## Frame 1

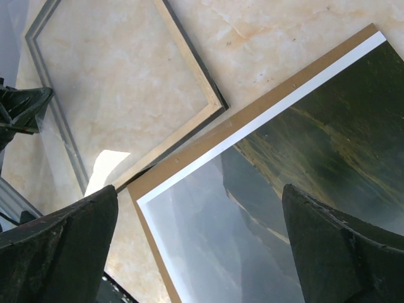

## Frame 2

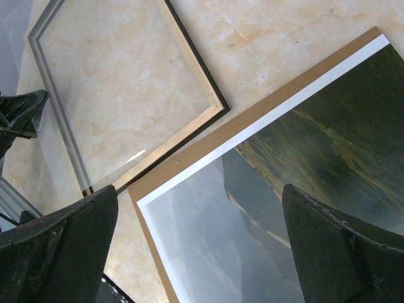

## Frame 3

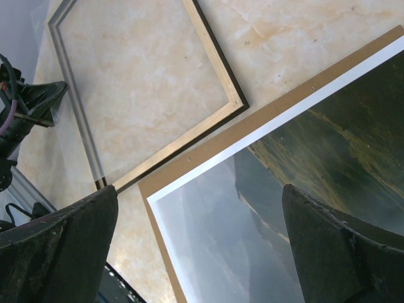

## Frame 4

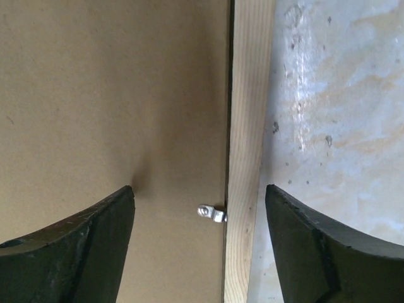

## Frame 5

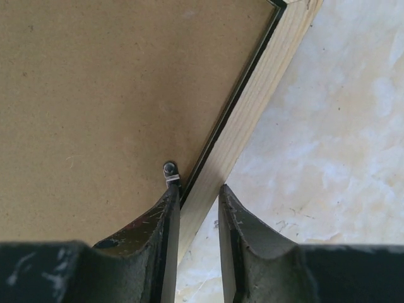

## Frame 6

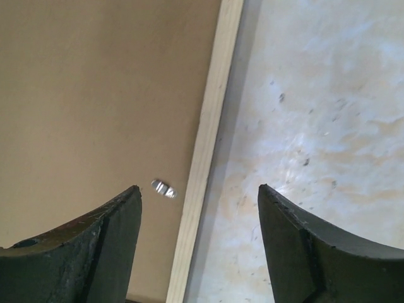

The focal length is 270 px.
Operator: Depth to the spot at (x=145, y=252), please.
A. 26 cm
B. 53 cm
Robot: A
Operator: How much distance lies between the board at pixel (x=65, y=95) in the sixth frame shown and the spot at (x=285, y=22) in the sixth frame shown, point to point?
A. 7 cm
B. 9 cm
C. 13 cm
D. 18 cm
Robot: D
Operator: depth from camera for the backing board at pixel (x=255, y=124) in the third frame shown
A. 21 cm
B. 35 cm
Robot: B
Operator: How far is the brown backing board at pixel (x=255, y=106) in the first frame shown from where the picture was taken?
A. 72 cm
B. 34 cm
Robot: B
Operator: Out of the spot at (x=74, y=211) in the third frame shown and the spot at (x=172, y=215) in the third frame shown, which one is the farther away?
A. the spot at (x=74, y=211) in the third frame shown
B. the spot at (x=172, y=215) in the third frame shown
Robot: B
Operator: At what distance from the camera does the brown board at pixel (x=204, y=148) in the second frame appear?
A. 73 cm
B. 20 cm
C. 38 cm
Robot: C
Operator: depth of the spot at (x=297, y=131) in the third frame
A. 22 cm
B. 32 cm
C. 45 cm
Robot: B
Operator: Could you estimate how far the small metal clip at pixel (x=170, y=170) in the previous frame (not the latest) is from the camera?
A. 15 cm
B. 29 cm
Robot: A
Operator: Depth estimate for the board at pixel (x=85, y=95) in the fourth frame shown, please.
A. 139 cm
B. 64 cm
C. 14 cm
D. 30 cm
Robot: C
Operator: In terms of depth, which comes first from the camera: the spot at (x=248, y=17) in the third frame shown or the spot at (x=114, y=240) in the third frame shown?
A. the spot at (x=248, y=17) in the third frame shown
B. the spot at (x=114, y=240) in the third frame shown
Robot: A
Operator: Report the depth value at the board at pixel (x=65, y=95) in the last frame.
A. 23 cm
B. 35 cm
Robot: A
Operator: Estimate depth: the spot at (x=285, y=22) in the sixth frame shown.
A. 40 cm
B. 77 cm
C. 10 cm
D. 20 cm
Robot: D
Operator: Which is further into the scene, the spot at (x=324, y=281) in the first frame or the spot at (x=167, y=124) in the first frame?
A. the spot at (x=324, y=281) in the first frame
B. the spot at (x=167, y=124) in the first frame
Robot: B
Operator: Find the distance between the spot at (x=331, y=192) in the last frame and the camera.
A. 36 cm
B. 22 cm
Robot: B
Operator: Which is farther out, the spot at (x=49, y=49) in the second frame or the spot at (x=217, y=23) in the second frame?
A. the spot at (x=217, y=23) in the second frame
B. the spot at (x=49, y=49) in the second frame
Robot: B
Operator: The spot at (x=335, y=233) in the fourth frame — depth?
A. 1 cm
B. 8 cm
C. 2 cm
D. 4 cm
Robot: B
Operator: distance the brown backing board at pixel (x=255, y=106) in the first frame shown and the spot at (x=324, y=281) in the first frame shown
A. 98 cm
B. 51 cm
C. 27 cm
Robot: C
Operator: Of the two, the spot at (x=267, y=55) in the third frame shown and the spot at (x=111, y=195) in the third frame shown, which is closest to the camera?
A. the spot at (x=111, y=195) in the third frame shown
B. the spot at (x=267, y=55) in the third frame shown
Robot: A
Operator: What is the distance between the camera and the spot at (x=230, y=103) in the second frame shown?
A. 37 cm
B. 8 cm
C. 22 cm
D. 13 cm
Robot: A
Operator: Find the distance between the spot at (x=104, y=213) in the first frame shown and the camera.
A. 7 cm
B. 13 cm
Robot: B
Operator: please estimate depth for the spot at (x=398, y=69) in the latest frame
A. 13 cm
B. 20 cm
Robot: B
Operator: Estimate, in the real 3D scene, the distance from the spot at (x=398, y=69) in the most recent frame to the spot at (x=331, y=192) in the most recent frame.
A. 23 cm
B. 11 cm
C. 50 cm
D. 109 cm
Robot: B
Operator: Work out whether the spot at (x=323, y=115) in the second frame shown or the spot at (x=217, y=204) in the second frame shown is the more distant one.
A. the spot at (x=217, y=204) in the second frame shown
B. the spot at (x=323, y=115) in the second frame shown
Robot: A
